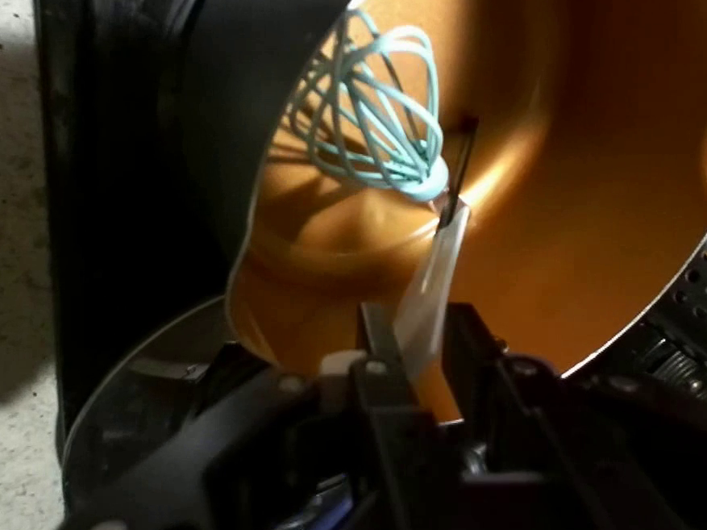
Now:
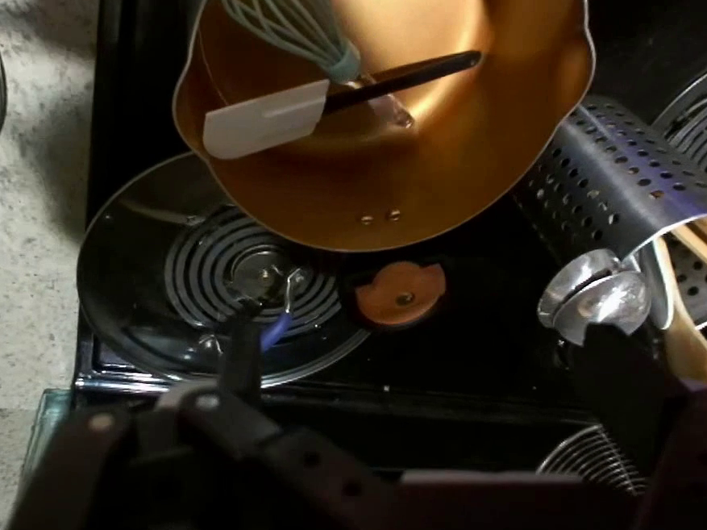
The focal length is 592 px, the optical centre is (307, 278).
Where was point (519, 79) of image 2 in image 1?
[623, 145]
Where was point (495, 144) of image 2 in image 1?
[608, 231]
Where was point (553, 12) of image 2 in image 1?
[694, 61]
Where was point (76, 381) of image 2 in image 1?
out of view
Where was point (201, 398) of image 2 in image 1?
on the gripper
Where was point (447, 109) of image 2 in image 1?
[508, 187]
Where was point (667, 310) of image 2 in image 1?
out of view
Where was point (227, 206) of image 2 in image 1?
[249, 356]
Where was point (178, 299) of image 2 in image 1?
hidden
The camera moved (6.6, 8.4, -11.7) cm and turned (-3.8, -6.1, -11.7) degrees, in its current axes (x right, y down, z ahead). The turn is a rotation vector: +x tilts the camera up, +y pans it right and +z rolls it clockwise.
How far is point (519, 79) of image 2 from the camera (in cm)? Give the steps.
In image 1: (623, 145)
Lens distortion: small
With the camera's turn undone = (623, 145) rotated by (3.8, 6.1, 11.7) degrees = (741, 172)
Shift in x = 741 - 519 = 222 px
Pixels from centre = 741 - 307 = 434 px
Depth = (focal length * move right - pixels from centre * move ahead) / shift = (592 * 6.6 - 434 * (-11.7)) / 222 = (3907.2 - (-5077.8)) / 222 = 8985 / 222 = 40.5 cm
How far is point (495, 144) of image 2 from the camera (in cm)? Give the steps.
In image 1: (608, 231)
Lens distortion: small
With the camera's turn undone = (608, 231) rotated by (3.8, 6.1, 11.7) degrees = (701, 260)
Shift in x = 701 - 495 = 206 px
Pixels from centre = 701 - 307 = 394 px
Depth = (focal length * move right - pixels from centre * move ahead) / shift = (592 * 6.6 - 394 * (-11.7)) / 206 = (3907.2 - (-4609.8)) / 206 = 8517 / 206 = 41.3 cm
